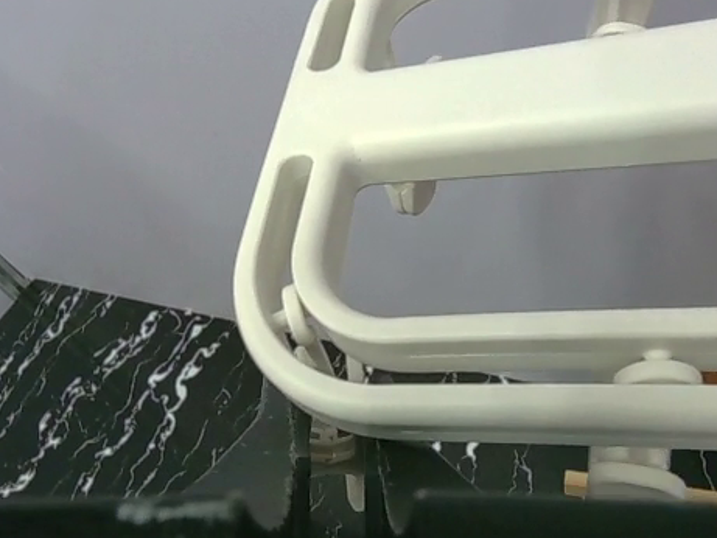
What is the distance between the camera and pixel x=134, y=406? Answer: 0.697 meters
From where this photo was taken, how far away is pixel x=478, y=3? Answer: 0.318 meters
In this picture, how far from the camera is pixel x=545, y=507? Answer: 0.033 meters
